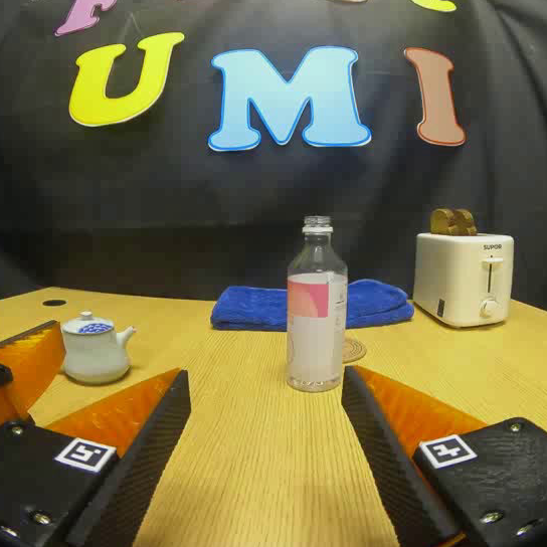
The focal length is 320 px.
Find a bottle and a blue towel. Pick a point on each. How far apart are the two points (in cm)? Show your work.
Bottle: pixel (317, 269), depth ≈ 28.3 cm
Blue towel: pixel (249, 310), depth ≈ 51.6 cm
Difference across the image ≈ 12.6 cm
Depth difference = 51.6 - 28.3 = 23.3 cm
Straight-line distance = √(difference across the image² + depth difference²) = √(12.6² + 23.3²) = 26.5 cm
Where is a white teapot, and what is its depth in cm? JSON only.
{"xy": [98, 362], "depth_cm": 27.2}
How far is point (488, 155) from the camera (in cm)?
66.3
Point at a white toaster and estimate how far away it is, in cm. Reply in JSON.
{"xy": [465, 261], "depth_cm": 41.5}
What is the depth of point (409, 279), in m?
0.674
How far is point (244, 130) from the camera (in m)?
0.669
